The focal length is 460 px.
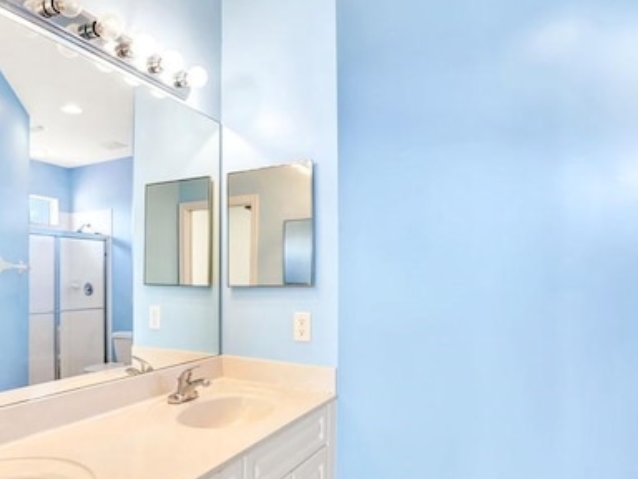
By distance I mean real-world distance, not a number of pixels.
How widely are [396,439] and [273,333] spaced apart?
2.05 feet

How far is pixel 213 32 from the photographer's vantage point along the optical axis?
6.58 feet

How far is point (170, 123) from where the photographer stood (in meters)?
1.80

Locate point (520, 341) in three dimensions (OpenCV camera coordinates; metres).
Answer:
(0.80, 0.42, 1.99)

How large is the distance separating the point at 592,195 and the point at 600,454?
109 cm

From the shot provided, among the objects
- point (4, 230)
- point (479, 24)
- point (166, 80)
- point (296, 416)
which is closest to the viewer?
point (4, 230)

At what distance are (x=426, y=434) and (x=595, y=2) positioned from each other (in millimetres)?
1931

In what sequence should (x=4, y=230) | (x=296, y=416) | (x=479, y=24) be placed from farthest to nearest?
1. (x=479, y=24)
2. (x=296, y=416)
3. (x=4, y=230)

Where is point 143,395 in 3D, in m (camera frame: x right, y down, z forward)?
(-0.62, 0.55, 1.49)

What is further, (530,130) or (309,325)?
(530,130)

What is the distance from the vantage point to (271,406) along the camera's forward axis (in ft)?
5.10

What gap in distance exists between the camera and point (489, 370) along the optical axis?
193cm

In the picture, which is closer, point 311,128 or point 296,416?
point 296,416

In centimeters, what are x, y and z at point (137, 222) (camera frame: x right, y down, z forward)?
(-70, -7, 167)

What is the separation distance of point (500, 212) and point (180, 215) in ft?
4.26

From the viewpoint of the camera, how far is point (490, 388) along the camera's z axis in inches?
75.8

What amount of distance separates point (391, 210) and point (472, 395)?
0.80 metres

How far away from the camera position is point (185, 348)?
1767 mm

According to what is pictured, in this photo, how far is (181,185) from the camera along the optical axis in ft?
6.15

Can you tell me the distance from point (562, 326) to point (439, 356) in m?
0.56

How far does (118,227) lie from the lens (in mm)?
1577

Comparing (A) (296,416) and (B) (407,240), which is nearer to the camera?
(A) (296,416)

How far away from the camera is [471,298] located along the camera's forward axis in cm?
193
